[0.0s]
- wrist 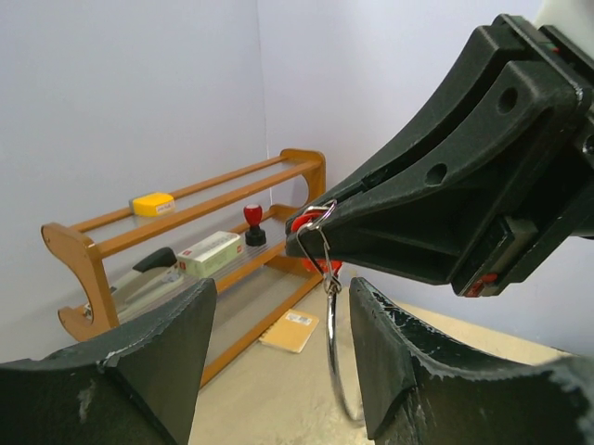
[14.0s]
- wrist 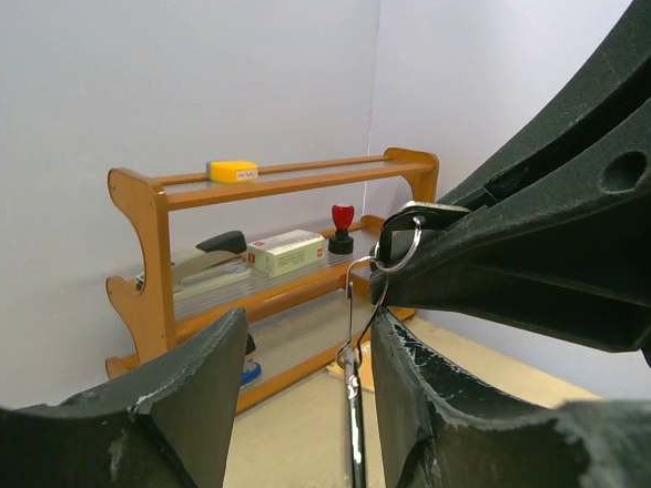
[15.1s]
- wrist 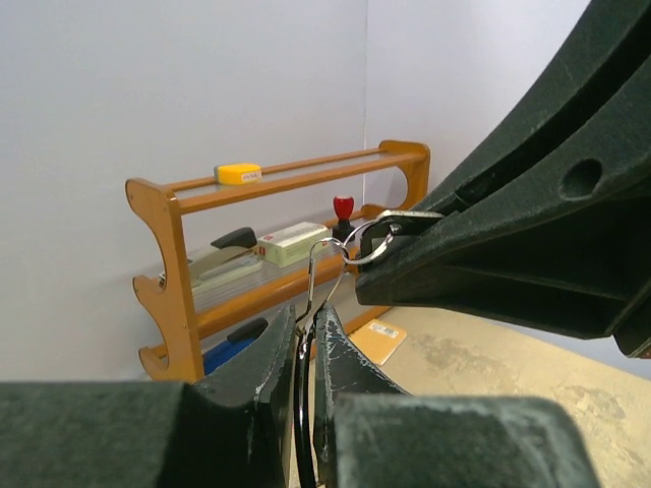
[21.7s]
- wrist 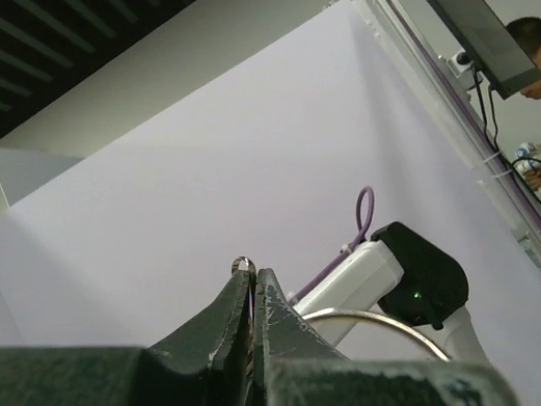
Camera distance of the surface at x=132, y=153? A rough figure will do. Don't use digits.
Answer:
Thirty-four inches.
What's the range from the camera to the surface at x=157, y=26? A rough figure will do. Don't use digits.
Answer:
One hundred forty inches.
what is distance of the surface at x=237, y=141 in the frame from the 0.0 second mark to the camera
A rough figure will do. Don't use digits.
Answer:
Thirty-two inches.
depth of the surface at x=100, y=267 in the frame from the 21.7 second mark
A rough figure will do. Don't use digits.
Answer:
Thirty-four inches.
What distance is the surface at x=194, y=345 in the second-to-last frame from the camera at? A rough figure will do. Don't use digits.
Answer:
Seventeen inches.
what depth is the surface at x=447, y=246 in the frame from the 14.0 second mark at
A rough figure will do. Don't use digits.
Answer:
Five inches.
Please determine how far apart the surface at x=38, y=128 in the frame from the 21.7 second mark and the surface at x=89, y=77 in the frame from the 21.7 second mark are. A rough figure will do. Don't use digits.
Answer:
Twenty-seven inches.
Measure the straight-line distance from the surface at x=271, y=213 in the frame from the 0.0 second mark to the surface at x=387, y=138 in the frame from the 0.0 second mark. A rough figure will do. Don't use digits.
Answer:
Twelve inches.
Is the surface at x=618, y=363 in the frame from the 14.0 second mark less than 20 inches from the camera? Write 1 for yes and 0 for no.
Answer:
0
